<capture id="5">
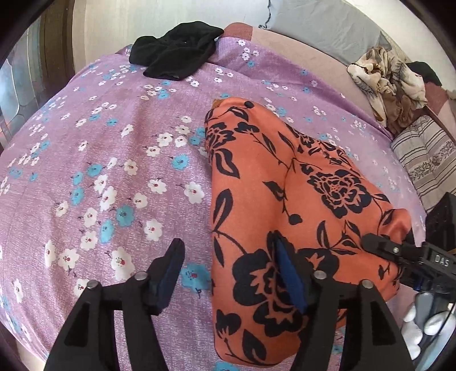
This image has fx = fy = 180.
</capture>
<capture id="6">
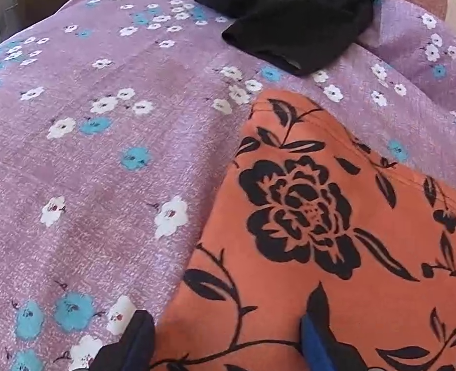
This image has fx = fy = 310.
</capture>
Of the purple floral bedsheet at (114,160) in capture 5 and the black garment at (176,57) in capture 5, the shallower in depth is the purple floral bedsheet.
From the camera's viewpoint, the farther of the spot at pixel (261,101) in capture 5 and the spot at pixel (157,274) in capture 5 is the spot at pixel (261,101) in capture 5.
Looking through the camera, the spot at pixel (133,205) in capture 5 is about 15.2 cm away.
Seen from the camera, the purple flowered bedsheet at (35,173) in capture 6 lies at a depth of 18.3 cm.
